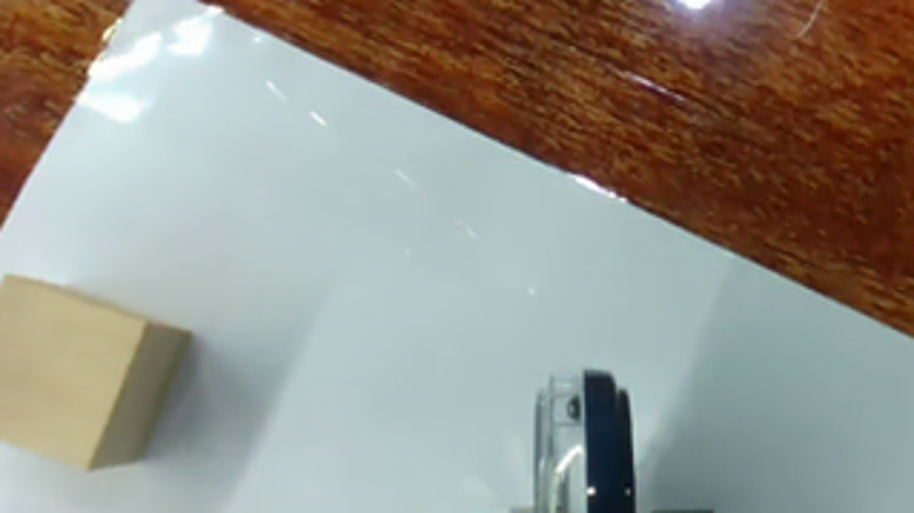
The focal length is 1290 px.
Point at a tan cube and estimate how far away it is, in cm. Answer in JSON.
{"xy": [73, 362], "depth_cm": 25.2}
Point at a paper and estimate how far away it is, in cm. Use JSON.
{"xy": [391, 270], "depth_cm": 28.6}
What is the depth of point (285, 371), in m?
0.282
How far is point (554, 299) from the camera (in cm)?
28.6
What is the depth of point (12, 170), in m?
0.288
